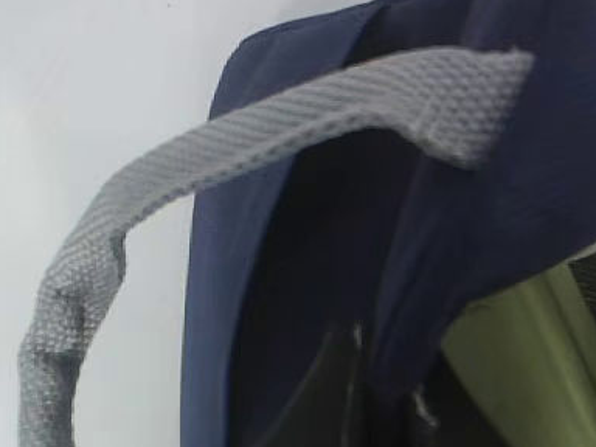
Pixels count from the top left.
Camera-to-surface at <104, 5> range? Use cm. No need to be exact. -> roughly 31 centimeters
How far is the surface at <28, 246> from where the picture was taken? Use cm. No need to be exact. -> roughly 28 centimeters
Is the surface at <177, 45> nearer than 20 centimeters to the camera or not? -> no
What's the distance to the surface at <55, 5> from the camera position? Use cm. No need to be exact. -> roughly 30 centimeters
